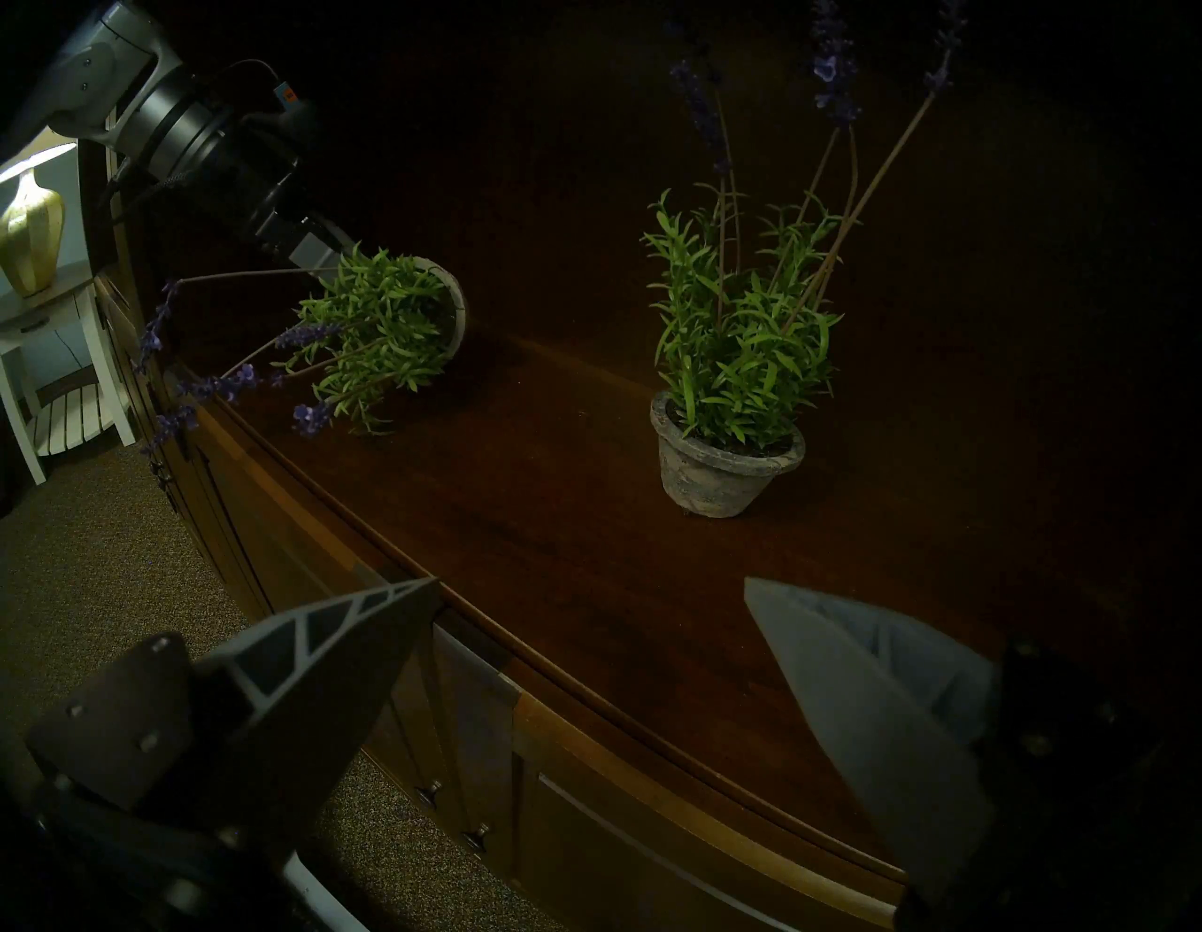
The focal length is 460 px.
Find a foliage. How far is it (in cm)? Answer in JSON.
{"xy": [373, 315], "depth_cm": 30.7}
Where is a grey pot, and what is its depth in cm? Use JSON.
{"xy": [715, 483], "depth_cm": 27.5}
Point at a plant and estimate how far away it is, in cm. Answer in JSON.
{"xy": [740, 354], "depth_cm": 23.6}
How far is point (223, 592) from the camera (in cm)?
101.3
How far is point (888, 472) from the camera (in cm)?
35.0
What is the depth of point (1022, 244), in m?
0.233
